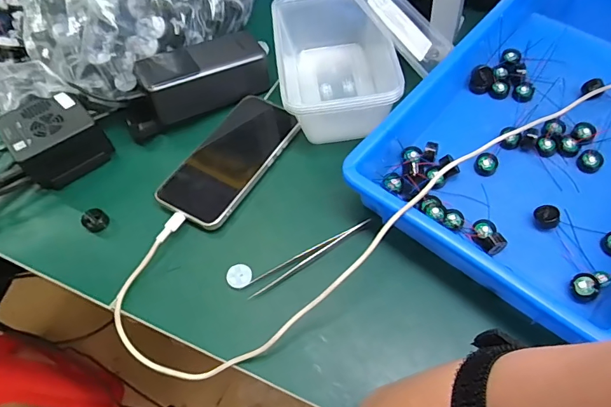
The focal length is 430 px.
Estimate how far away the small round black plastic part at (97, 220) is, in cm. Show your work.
Endpoints: (80, 221), (110, 221)
Physical size ~ 2.8 cm
Size in the image = 110 - 80 = 30 px
Depth = focal length * physical size / size in the image = 430 * 2.8 / 30 = 40.1 cm
